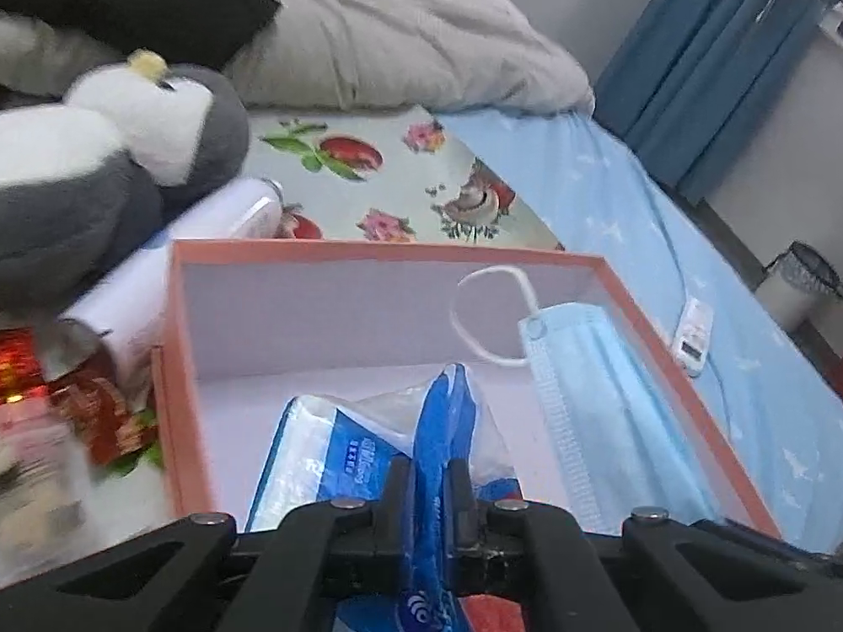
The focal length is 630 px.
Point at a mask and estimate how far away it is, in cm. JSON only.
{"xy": [625, 453], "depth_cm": 22.5}
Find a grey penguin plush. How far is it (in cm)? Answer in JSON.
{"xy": [16, 206], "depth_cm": 30.2}
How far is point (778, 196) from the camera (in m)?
2.089
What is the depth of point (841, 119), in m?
1.806
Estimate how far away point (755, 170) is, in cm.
213.6
